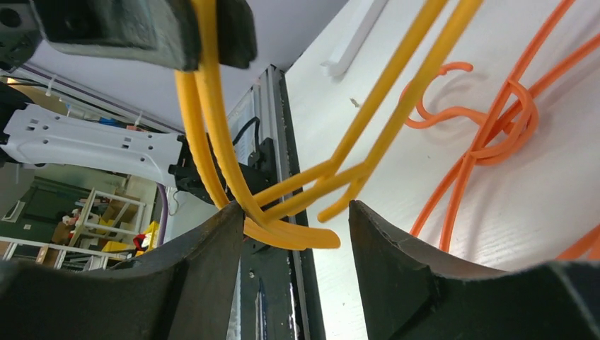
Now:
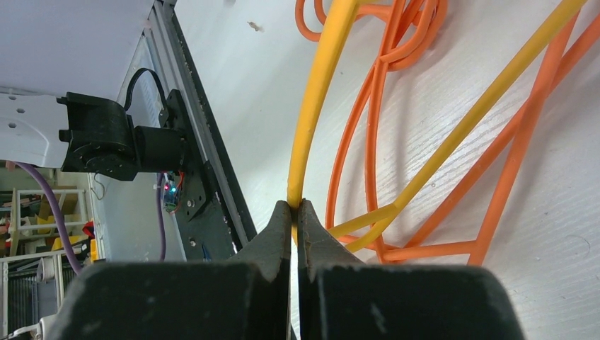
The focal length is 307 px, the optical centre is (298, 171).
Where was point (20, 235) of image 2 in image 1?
[82, 230]
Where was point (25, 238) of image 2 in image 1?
[85, 234]
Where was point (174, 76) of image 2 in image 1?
[270, 127]
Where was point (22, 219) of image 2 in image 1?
[91, 215]
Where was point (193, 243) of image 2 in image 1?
[252, 275]
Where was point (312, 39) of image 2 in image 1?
[410, 125]
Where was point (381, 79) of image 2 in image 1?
[468, 170]
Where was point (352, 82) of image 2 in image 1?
[437, 166]
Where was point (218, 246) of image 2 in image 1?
[275, 284]
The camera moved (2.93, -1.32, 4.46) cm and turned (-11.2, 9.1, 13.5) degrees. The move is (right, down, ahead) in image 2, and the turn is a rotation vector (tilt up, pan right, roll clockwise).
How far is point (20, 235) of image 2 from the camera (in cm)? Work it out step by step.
Match in image 1: (82, 230)
Lens distortion: small
Without the rotation = (82, 230) rotated by (11.2, -9.1, -13.5) degrees = (26, 233)
Shift in x = 26 - 20 = 6 px, too small to triangulate
Depth by eye: about 359.5 cm
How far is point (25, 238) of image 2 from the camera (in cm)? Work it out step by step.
Match in image 1: (85, 234)
Lens distortion: small
Without the rotation = (85, 234) rotated by (11.2, -9.1, -13.5) degrees = (31, 236)
Shift in x = 31 - 25 = 6 px, too small to triangulate
Depth by eye: about 362.8 cm
